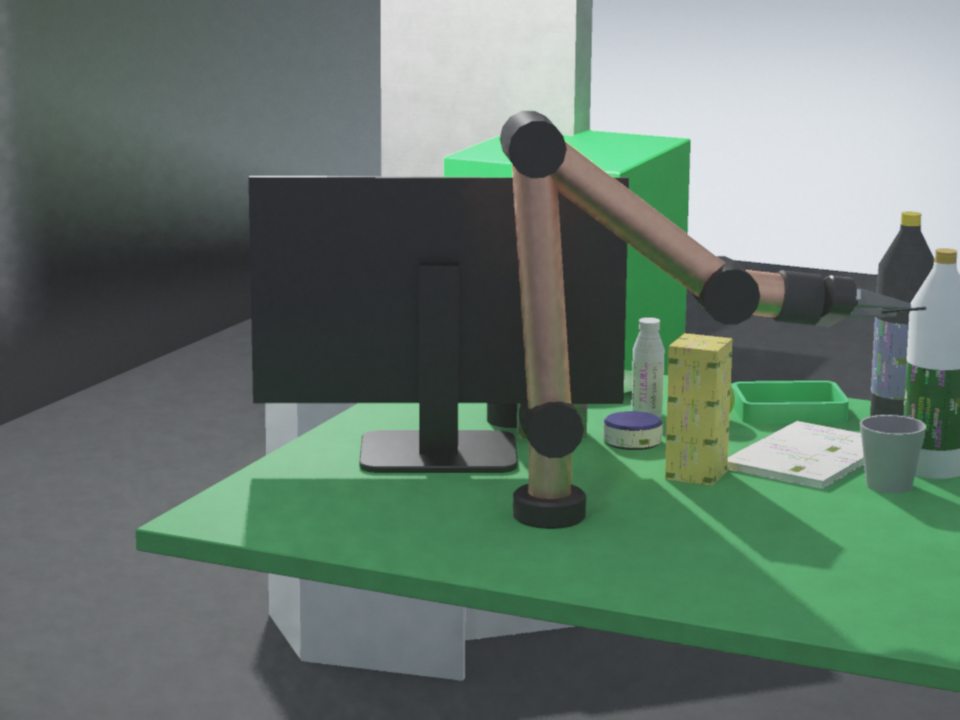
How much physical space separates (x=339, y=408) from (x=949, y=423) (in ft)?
5.357

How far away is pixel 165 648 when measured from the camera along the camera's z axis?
15.593ft

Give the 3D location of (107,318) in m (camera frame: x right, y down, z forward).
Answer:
(-1.063, -0.118, 6.624)

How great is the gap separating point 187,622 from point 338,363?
1.794 meters

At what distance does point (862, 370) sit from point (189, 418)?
198.3 cm

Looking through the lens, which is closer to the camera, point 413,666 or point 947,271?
point 947,271

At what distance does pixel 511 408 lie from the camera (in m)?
3.391

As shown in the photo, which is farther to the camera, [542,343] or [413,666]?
[413,666]

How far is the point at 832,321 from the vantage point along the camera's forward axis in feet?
9.805

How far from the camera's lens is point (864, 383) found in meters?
6.681

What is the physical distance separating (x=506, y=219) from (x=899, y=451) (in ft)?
2.023

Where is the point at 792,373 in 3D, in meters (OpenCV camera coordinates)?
(0.912, 0.039, 6.778)

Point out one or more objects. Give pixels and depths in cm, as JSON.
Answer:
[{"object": "cup", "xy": [891, 452], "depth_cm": 310.0}]

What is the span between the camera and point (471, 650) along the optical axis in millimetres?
4754

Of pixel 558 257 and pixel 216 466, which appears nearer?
pixel 558 257

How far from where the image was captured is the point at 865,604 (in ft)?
8.966

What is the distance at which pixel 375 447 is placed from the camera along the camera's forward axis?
3272 mm

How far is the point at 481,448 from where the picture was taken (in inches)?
128.77
